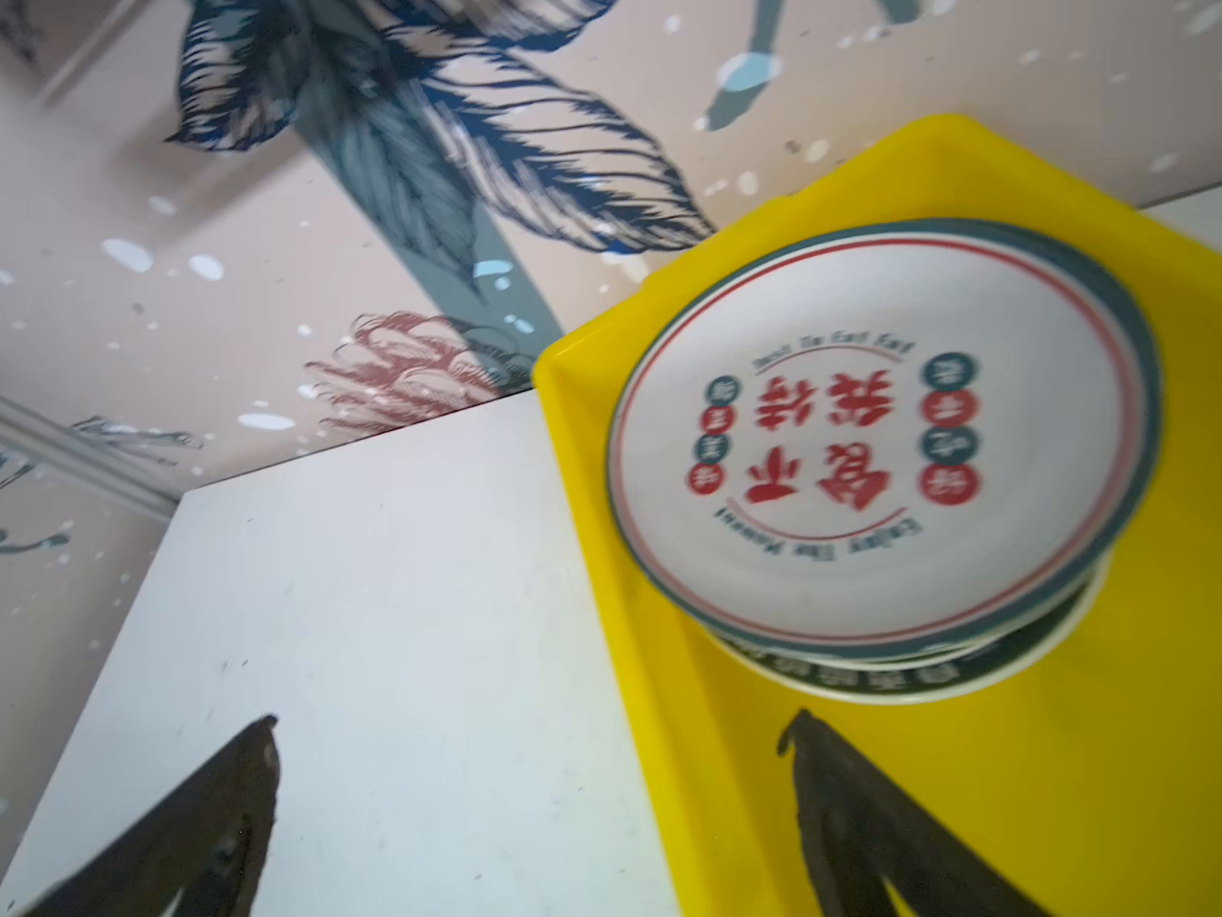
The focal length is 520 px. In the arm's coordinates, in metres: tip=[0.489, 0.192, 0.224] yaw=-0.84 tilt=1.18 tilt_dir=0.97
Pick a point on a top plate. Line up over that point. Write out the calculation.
Top plate: pixel (887, 422)
Going straight down, the gripper lands at: (704, 802)
Gap right in the image ≈ 0.101 m
Gap up in the image ≈ 0.124 m
Image right, in the arm's axes = (cos(yaw), sin(yaw)) = (cos(-0.84), sin(-0.84)) = (0.667, -0.745)
Image up, in the arm's axes = (-sin(yaw), cos(yaw)) = (0.745, 0.667)
Move = gap right × image right + gap up × image up = 0.101 × (0.667, -0.745) + 0.124 × (0.745, 0.667) = (0.160, 0.007) m
Target = tip + move = (0.489, 0.192) + (0.160, 0.007) = (0.649, 0.199) m
Distance to move = √(0.160² + 0.007²) = 0.160 m
Lined up before moving (within 0.02 m)? 0.160 ≥ 0.02, so no
